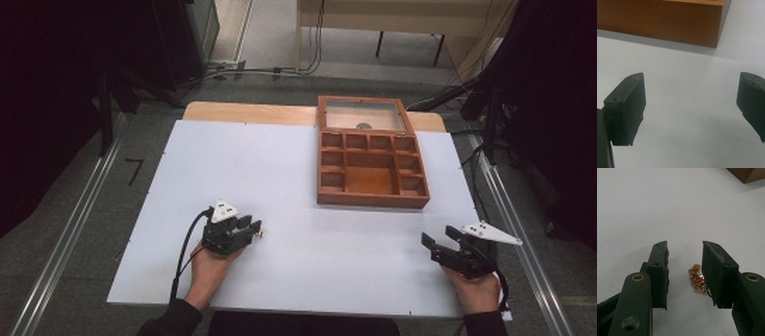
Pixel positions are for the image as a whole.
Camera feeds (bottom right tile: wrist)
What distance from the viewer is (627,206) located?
5.74 inches

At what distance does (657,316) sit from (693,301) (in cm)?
2.8

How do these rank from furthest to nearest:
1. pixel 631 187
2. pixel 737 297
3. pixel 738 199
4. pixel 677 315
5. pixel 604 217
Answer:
pixel 738 199 → pixel 631 187 → pixel 604 217 → pixel 677 315 → pixel 737 297

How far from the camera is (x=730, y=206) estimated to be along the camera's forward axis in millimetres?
175

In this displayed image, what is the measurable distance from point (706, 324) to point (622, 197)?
138mm

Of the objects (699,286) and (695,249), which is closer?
(699,286)

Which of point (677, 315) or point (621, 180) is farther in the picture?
point (621, 180)

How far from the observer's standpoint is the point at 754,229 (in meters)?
0.164

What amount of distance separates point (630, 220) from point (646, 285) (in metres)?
0.093

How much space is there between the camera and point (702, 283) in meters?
0.115

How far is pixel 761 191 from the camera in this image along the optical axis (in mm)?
204

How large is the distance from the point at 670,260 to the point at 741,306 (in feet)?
0.222

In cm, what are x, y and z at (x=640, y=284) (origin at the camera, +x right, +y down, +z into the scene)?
(-1.7, 1.4, 6.3)

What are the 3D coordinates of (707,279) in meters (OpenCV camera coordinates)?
(0.016, 0.016, 0.094)

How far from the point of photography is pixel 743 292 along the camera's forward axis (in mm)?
66

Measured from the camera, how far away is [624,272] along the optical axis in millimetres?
112

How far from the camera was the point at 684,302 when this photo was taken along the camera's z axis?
110 millimetres
